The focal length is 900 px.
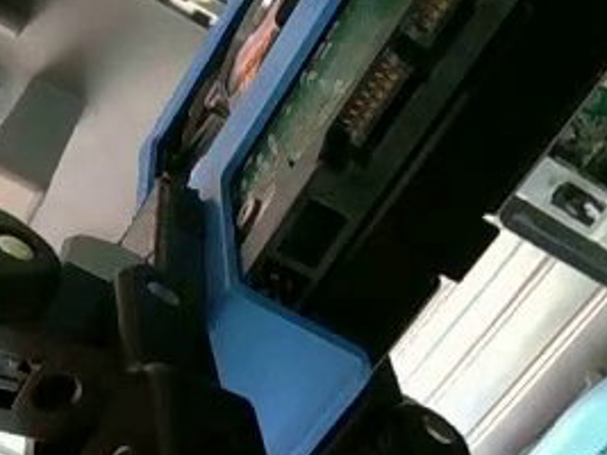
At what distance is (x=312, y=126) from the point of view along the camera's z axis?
137 mm

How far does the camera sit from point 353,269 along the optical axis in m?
0.13

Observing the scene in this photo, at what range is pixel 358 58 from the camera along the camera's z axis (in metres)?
0.13

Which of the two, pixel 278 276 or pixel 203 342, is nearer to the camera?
pixel 203 342

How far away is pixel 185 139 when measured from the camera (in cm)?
21.8

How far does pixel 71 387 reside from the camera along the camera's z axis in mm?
107

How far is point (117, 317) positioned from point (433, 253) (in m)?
0.05

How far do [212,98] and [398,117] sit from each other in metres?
0.09

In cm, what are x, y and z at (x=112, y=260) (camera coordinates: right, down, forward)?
(-2.7, 0.5, 12.3)

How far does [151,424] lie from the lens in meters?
0.09

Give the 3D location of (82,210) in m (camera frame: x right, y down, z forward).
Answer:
(-0.120, -0.009, 0.483)

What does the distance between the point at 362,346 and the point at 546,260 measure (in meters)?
0.42

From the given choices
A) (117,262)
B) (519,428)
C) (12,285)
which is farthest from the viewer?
(519,428)

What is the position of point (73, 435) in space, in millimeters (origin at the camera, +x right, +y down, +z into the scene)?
(-28, 25, 106)

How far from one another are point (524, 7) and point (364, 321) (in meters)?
0.05

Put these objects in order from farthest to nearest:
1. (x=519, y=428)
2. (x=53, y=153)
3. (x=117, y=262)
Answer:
(x=519, y=428), (x=53, y=153), (x=117, y=262)

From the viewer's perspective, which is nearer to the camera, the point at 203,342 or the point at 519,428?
the point at 203,342

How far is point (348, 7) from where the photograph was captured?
0.487 ft

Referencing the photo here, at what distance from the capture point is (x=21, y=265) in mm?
103

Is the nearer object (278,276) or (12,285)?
(12,285)

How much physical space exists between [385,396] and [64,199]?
374 millimetres

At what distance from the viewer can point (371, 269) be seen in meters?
0.13

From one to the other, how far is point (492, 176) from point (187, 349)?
0.165 ft
